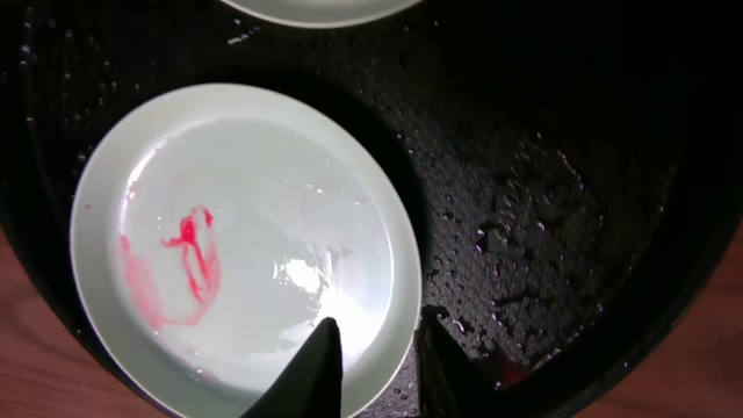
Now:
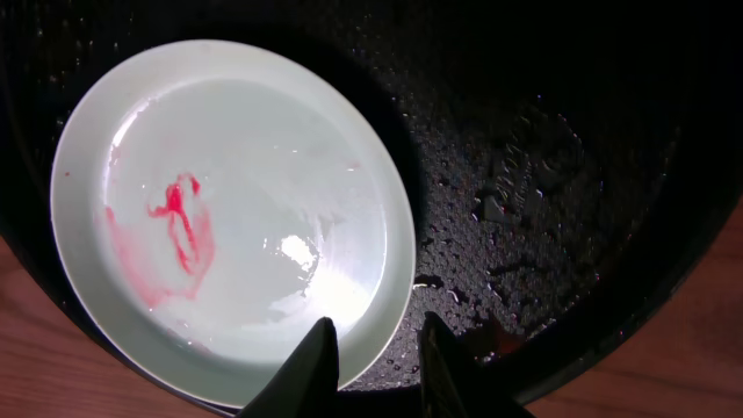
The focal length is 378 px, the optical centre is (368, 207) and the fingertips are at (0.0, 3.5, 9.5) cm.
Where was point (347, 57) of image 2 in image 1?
[356, 98]
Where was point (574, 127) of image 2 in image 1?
[572, 163]
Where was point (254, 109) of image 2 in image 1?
[266, 146]
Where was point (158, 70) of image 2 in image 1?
[177, 110]
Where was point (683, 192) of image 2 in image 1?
[680, 226]
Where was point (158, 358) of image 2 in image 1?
[168, 386]
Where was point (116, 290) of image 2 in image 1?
[129, 319]
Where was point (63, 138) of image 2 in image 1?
[86, 173]
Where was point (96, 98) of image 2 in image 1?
[118, 135]
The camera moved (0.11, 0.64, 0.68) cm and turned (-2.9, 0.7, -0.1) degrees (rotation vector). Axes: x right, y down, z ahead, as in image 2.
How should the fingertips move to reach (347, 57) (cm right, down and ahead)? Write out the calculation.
Match in image 1: (356, 98)
Lens distortion: small
Corrected for the turn = (356, 98) rotated by (2.9, -0.7, 0.1) degrees = (351, 77)
Shift in y = 77 - 57 = 20 px
Pixels from centre = 77 - 207 = -130 px
Depth = (focal length * move down - pixels from centre * move ahead) / shift = (378 * 0.64 - (-130) * 0.68) / 20 = (241.92 - (-88.4)) / 20 = 330.32 / 20 = 16.5 cm
Right of the camera = (x - centre x) * depth / focal length = (347 - 368) * 16.5 / 378 = -0.9 cm
Down from the camera = (y - centre y) * depth / focal length = (57 - 207) * 16.5 / 378 = -6.5 cm
Offset = (right, down, depth) - fingertips = (-0.9, -6.5, 16.5) - (0.0, 3.5, 9.5) = (-0.9, -10.0, 7.0) cm
Between the fingers? no
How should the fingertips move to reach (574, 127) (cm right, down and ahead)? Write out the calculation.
Match in image 1: (572, 163)
Lens distortion: small
Corrected for the turn = (572, 163) rotated by (2.9, -0.7, 0.1) degrees = (568, 144)
Shift in y = 144 - 127 = 17 px
Pixels from centre = 144 - 207 = -63 px
Depth = (focal length * move down - pixels from centre * move ahead) / shift = (378 * 0.64 - (-63) * 0.68) / 17 = (241.92 - (-42.84)) / 17 = 284.76 / 17 = 16.8 cm
Right of the camera = (x - centre x) * depth / focal length = (574 - 368) * 16.8 / 378 = 9.2 cm
Down from the camera = (y - centre y) * depth / focal length = (127 - 207) * 16.8 / 378 = -3.6 cm
Offset = (right, down, depth) - fingertips = (9.2, -3.6, 16.8) - (0.0, 3.5, 9.5) = (9.2, -7.1, 7.3) cm
Between the fingers? no
